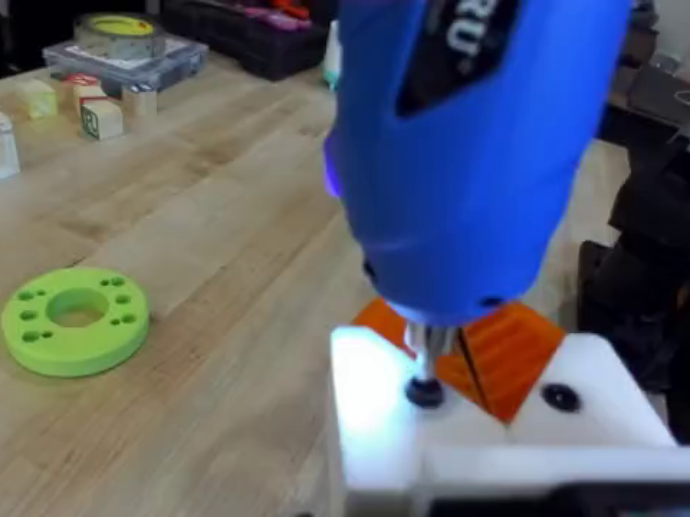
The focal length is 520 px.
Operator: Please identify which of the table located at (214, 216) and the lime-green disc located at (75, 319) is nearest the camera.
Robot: lime-green disc
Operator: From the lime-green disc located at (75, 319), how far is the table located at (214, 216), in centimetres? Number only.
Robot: 17.2
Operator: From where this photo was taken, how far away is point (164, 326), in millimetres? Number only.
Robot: 362
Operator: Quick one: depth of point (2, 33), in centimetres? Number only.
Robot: 242.1
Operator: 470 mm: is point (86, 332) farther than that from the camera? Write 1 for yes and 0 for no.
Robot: 0
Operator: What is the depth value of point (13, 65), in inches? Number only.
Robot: 96.2
